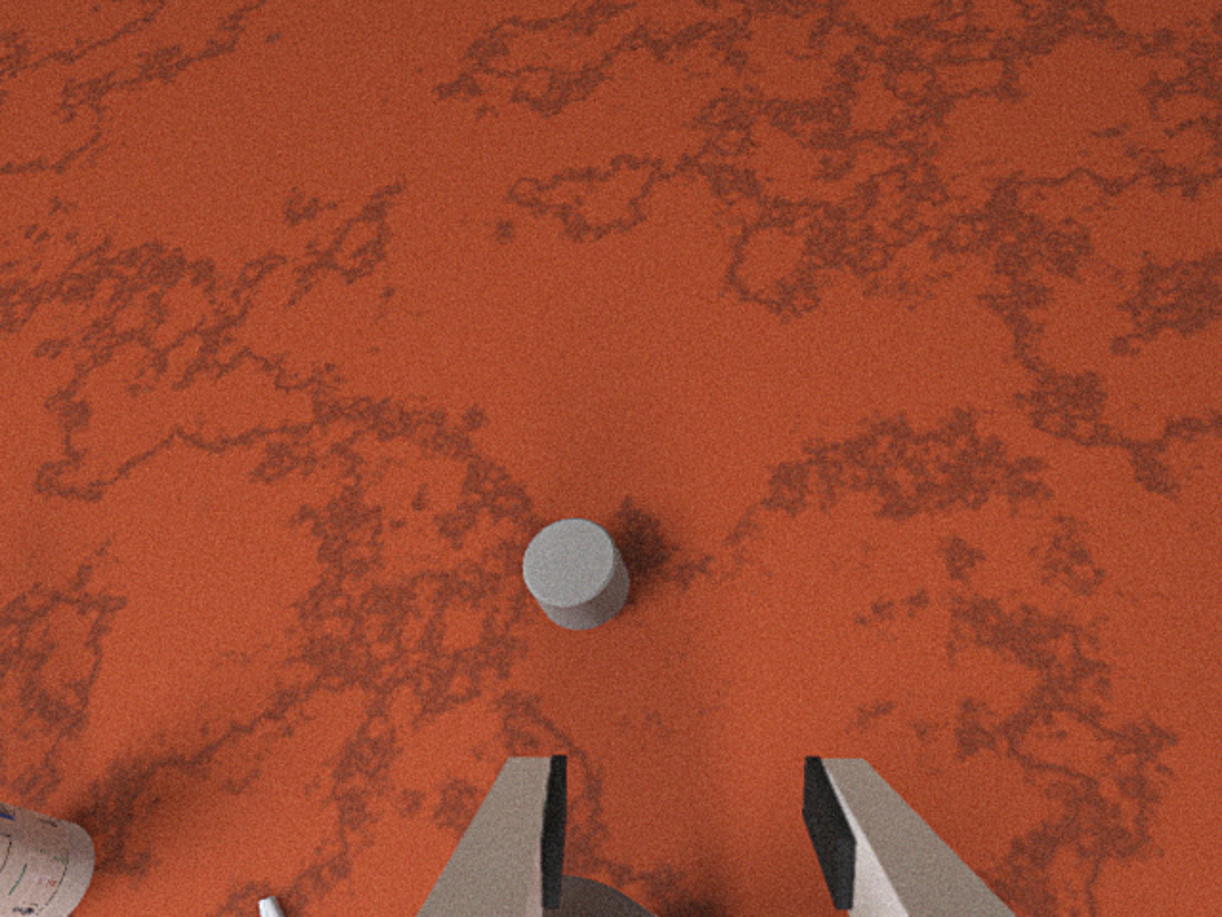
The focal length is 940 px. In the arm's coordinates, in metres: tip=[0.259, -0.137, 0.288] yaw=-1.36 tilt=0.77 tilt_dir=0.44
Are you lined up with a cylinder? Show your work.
Cylinder: pixel (575, 574)
Going straight down, the gripper lands: below the image
Error right in the image ≈ -0.068 m
Error up in the image ≈ 0.128 m
Image right, in the arm's axes = (cos(yaw), sin(yaw)) = (cos(-1.36), sin(-1.36)) = (0.209, -0.978)
Image up, in the arm's axes = (-sin(yaw), cos(yaw)) = (0.978, 0.209)
Move = error right × image right + error up × image up = -0.068 × (0.209, -0.978) + 0.128 × (0.978, 0.209) = (0.111, 0.093) m
Target = tip + move = (0.259, -0.137) + (0.111, 0.093) = (0.370, -0.044) m
Length of the move = √(0.111² + 0.093²) = 0.145 m
Lined up (within 0.02 m)? 0.145 ≥ 0.02, so no
